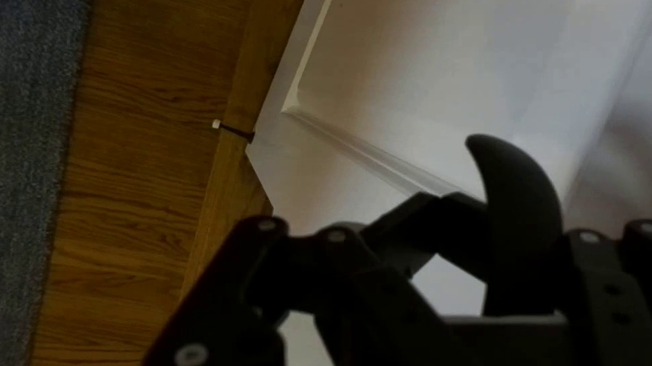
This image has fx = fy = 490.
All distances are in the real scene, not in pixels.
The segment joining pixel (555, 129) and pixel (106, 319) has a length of 1.02 m.
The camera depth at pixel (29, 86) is 0.88 m.
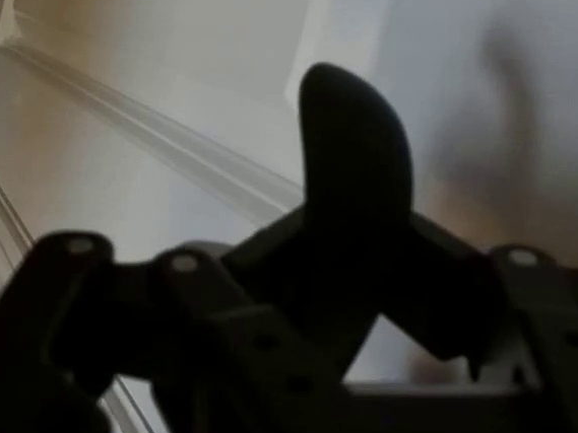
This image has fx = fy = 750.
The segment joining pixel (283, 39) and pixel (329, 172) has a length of 0.14 m.
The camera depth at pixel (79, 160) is 0.46 m.
